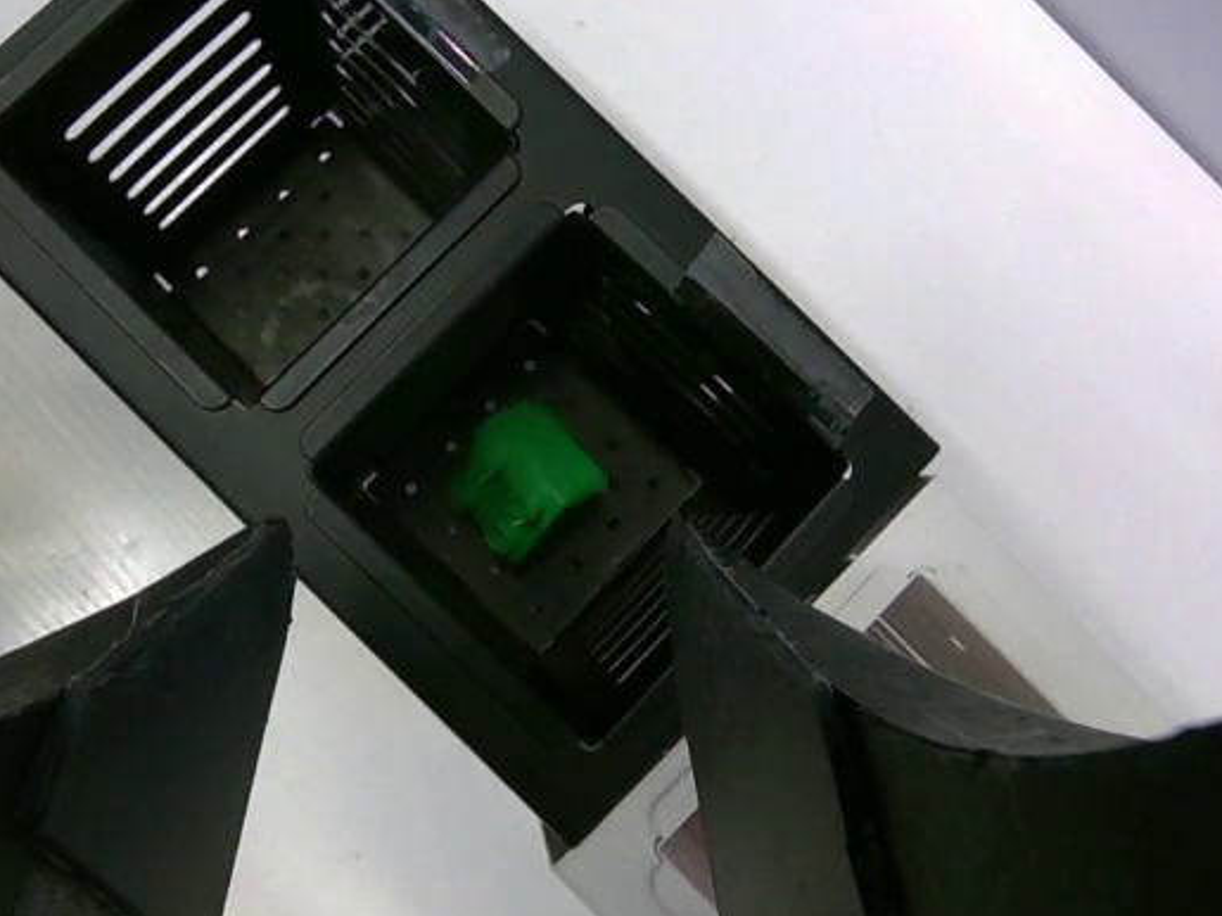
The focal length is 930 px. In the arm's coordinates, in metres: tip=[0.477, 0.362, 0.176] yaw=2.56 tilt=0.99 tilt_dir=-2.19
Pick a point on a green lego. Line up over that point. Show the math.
Green lego: at (523, 480)
Spot straight below the gripper: (471, 539)
Error right in the image ≈ 0.015 m
Error up in the image ≈ 0.017 m
Image right, in the arm's axes = (cos(yaw), sin(yaw)) = (cos(2.56), sin(2.56)) = (-0.836, 0.549)
Image up, in the arm's axes = (-sin(yaw), cos(yaw)) = (-0.549, -0.836)
Move = error right × image right + error up × image up = 0.015 × (-0.836, 0.549) + 0.017 × (-0.549, -0.836) = (-0.022, -0.006) m
Target = tip + move = (0.477, 0.362) + (-0.022, -0.006) = (0.455, 0.356) m
Distance to move = √((-0.022)² + (-0.006)²) = 0.023 m
Lined up to begin with (within 0.02 m)? 0.023 ≥ 0.02, so no
